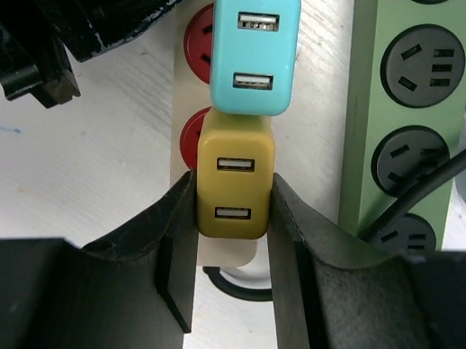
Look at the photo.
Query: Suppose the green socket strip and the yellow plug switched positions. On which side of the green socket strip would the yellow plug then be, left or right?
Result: Right.
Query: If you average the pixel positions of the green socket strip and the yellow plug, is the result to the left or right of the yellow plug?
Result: Right.
